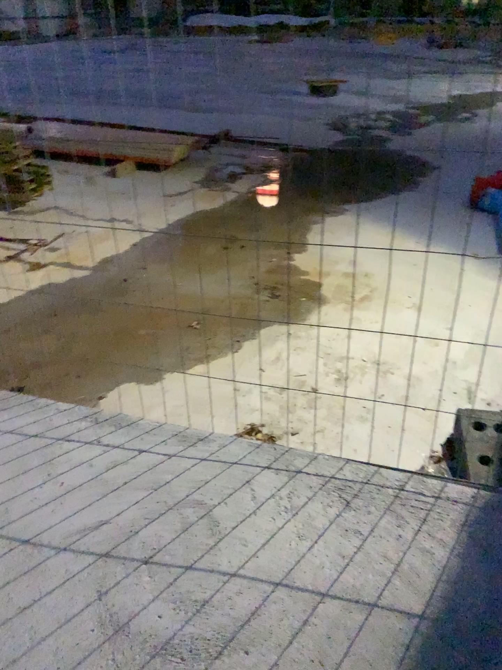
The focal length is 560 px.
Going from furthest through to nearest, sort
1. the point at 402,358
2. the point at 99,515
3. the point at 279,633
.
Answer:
the point at 402,358, the point at 99,515, the point at 279,633

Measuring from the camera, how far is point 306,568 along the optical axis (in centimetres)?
161

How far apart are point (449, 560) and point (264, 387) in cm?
139

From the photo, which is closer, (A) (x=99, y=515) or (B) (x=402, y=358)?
(A) (x=99, y=515)

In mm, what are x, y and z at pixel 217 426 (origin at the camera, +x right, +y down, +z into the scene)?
(-160, 481, 2701)

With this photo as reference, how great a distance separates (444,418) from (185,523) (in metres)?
1.43

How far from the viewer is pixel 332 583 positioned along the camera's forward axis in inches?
61.6

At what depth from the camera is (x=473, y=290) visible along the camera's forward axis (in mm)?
3627

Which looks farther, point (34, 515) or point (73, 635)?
point (34, 515)

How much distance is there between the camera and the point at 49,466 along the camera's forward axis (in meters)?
2.06

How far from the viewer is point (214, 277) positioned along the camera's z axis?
403 cm

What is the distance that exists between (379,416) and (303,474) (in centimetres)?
82

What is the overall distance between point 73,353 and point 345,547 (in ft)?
6.78

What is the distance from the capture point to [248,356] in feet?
10.2

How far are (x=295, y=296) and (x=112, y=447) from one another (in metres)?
1.92

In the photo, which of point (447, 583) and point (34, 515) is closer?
point (447, 583)

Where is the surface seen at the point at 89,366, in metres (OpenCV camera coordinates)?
(-0.88, 0.21, 3.05)

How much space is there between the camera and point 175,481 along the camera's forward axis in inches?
76.8

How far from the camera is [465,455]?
220 cm

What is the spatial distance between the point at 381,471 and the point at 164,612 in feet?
2.82

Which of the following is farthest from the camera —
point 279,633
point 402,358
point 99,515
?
point 402,358

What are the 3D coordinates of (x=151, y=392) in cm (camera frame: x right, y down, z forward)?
(-50, 33, 280)

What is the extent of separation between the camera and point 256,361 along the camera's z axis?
3.05 metres
